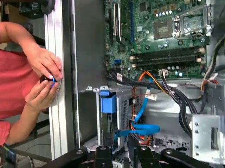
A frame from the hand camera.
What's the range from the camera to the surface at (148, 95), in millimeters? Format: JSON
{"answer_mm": 307}
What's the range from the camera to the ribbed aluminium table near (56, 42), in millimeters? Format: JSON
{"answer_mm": 536}
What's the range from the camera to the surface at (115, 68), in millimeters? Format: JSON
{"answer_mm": 362}
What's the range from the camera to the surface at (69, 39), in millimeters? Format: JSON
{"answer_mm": 265}
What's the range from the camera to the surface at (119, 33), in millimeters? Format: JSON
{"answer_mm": 310}
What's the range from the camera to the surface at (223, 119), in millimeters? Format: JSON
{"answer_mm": 167}
